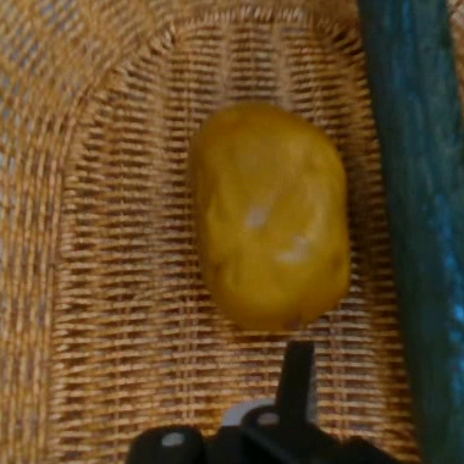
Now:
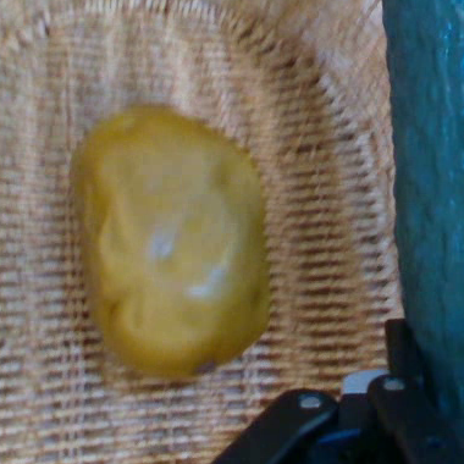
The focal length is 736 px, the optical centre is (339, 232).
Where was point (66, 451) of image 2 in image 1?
[181, 386]
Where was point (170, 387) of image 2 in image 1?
[267, 339]
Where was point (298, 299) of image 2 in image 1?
[380, 269]
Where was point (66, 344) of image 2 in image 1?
[183, 299]
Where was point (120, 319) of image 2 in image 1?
[223, 279]
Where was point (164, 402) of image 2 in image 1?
[262, 351]
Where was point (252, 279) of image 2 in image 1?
[331, 248]
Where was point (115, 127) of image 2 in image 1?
[223, 120]
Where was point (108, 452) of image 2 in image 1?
[214, 389]
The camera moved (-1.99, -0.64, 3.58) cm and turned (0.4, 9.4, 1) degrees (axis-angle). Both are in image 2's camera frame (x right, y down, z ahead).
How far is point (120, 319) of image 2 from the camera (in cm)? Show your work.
Match in image 1: (223, 279)
Lens distortion: small
Corrected for the turn = (223, 279) rotated by (-0.4, -9.4, -1) degrees = (96, 289)
Parallax in y = 289 - 319 = -30 px
Pixels from centre = 289 - 232 = 57 px
Depth = (focal length * move down - pixels from centre * move ahead) / parallax = (736 * (-0.64) - 57 * 3.58) / (-30) = (-471.04 - 204.06) / (-30) = -675.1 / (-30) = 22.5 cm
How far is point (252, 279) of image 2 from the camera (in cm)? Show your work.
Match in image 1: (331, 248)
Lens distortion: small
Corrected for the turn = (331, 248) rotated by (-0.4, -9.4, -1) degrees = (209, 255)
Parallax in x = 209 - 252 = -43 px
Pixels from centre = 209 - 339 = -130 px
Depth = (focal length * move right - pixels from centre * move ahead) / parallax = (736 * (-1.99) - (-130) * 3.58) / (-43) = (-1464.64 - (-465.4)) / (-43) = -999.24 / (-43) = 23.2 cm
